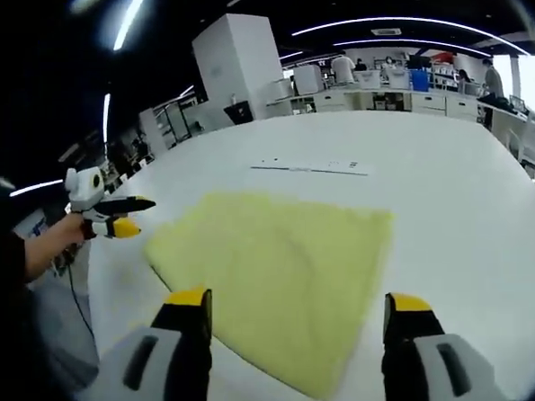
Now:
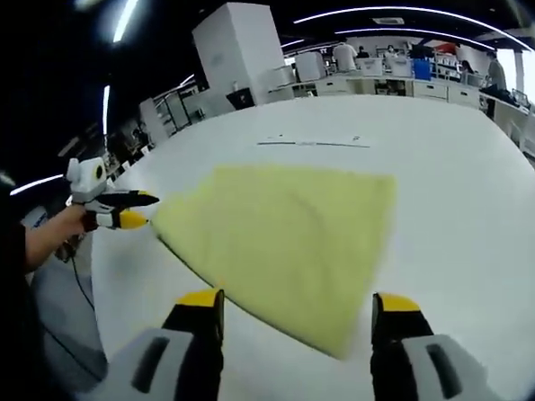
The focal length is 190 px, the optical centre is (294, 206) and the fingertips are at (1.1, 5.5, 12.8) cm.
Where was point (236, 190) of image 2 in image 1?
[227, 222]
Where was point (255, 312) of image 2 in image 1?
[243, 353]
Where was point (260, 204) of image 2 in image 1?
[249, 241]
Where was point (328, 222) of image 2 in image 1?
[318, 265]
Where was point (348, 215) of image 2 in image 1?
[340, 258]
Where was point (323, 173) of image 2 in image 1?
[316, 207]
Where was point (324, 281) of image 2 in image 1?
[311, 329]
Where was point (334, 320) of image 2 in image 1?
[320, 366]
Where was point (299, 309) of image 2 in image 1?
[285, 355]
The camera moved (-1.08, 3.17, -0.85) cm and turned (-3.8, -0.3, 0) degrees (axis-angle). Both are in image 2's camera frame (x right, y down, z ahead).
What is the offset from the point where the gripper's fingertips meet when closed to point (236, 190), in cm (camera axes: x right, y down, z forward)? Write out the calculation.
In image 1: (227, 222)
Lens distortion: too large to triangulate
Estimated depth ≈ 31.0 cm
Right of the camera ≈ -9.7 cm
Down from the camera ≈ -2.7 cm
Offset = (right, down, depth) - fingertips = (-9.7, -2.7, 31.0) - (1.1, 5.5, 12.8) = (-10.8, -8.2, 18.2) cm
Between the fingers? no
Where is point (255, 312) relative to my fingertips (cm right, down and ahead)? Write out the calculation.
In image 1: (243, 353)
Lens distortion: too large to triangulate
Estimated depth ≈ 14.6 cm
Right of the camera ≈ -3.4 cm
Down from the camera ≈ 9.4 cm
Offset = (right, down, depth) - fingertips = (-3.4, 9.4, 14.6) - (1.1, 5.5, 12.8) = (-4.5, 3.9, 1.8) cm
Between the fingers? no
